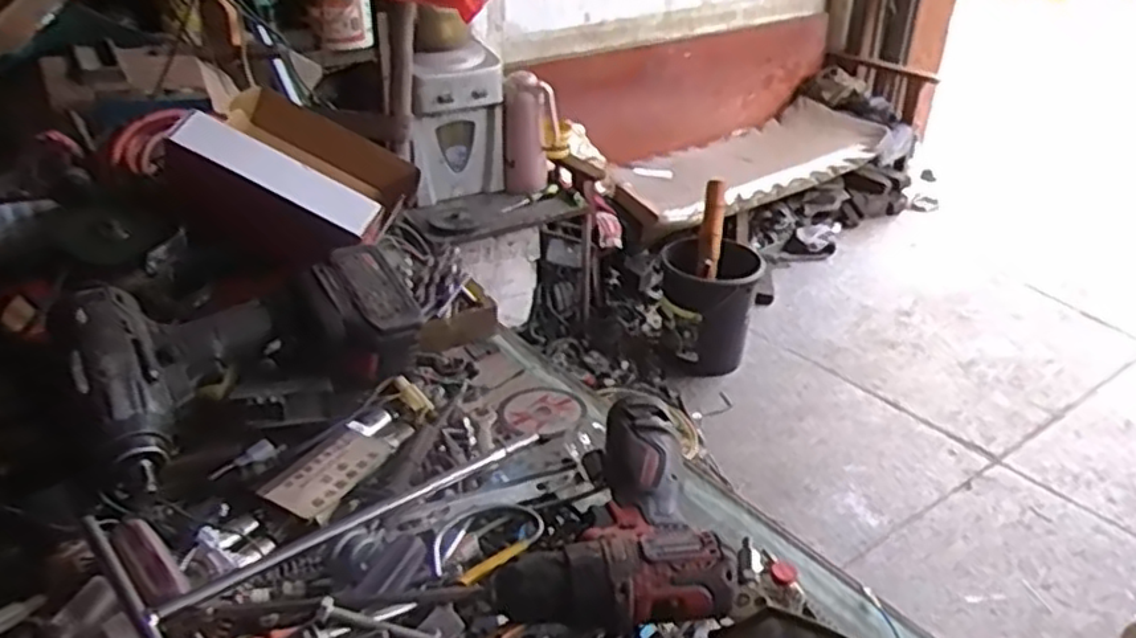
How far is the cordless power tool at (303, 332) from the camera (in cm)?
66.5
